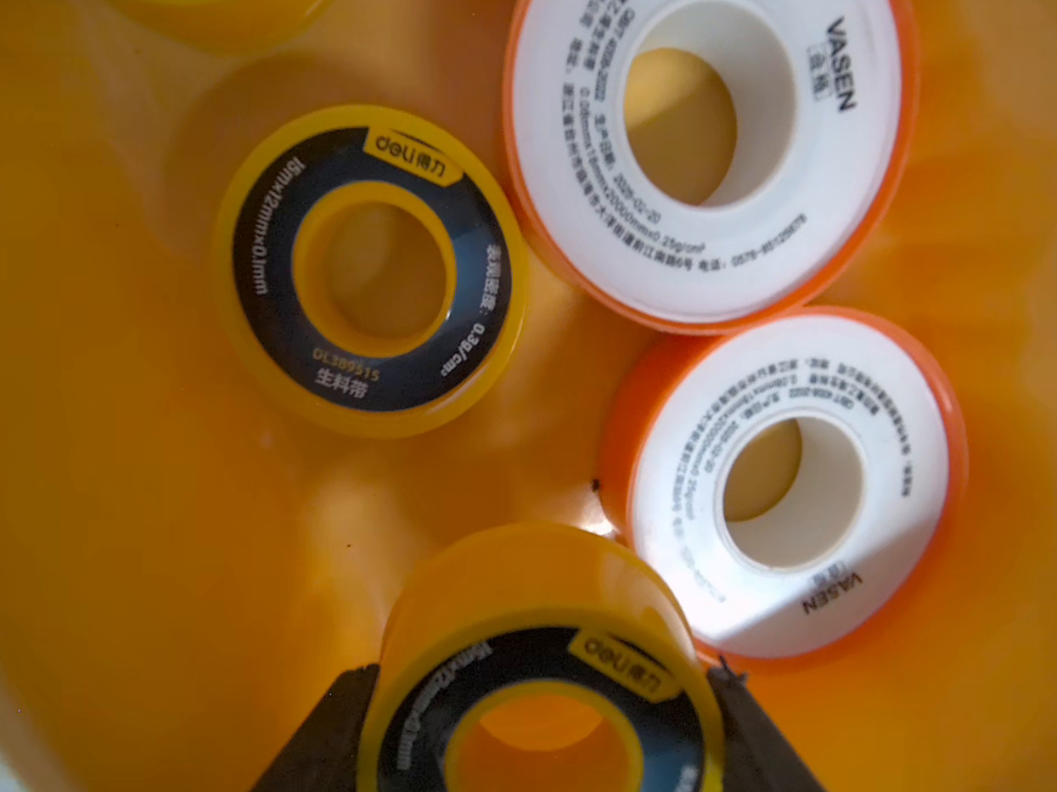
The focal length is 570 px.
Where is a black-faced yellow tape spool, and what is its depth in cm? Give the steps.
Pixel: (350, 158)
Edge pixels: (236, 337), (507, 204)
Span in pixels = sqrt((507 - 236)**2 + (337 - 204)**2) = 302 px
Real span ~ 5.3 cm
Depth = focal length * real span / span in pixels = 570 * 5.3 / 302 = 10.0 cm
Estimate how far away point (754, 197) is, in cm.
10.1
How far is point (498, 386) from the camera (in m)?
0.12
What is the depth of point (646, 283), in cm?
9.9
